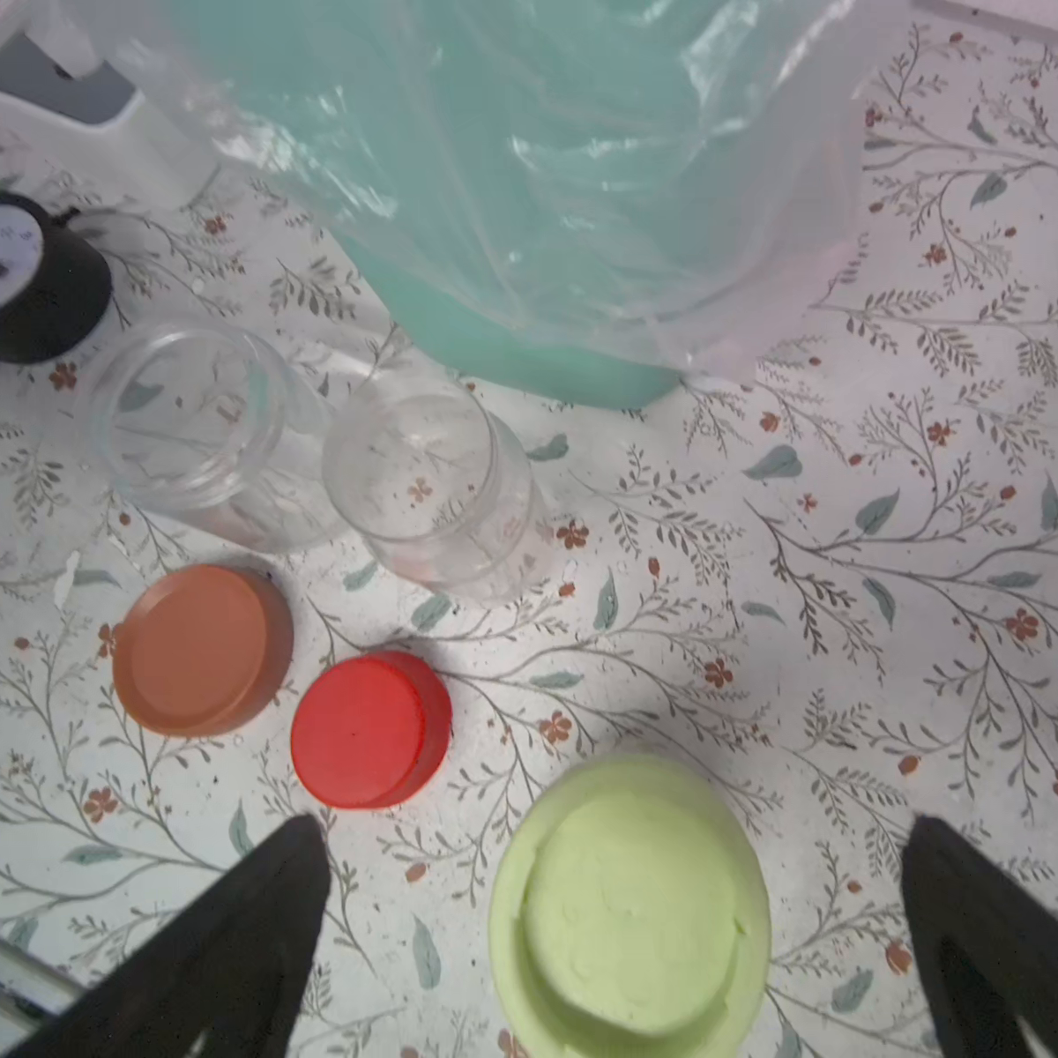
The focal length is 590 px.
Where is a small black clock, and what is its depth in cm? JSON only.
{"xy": [3, 277], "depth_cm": 34.2}
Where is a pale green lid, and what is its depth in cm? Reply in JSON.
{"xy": [632, 905], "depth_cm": 17.7}
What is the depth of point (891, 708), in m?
0.31
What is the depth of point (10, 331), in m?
0.35
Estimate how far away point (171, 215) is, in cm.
39.7
